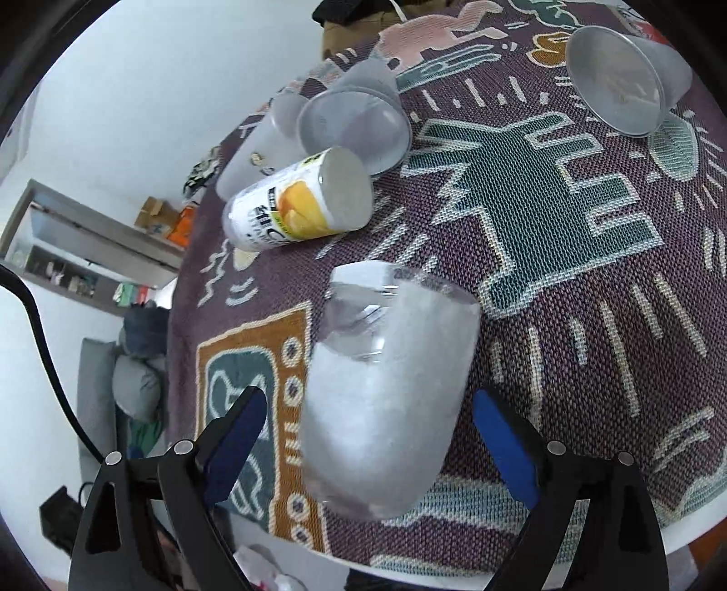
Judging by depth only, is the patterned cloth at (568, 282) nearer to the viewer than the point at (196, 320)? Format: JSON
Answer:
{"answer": true}
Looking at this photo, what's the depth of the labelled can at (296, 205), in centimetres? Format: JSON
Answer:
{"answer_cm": 17.0}
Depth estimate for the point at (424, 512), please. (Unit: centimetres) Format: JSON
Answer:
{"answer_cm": 12.5}
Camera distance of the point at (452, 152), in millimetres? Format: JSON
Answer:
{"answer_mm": 181}
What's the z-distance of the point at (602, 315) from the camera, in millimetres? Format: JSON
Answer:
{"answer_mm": 106}
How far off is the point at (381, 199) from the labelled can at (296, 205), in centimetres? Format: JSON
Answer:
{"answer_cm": 6.9}
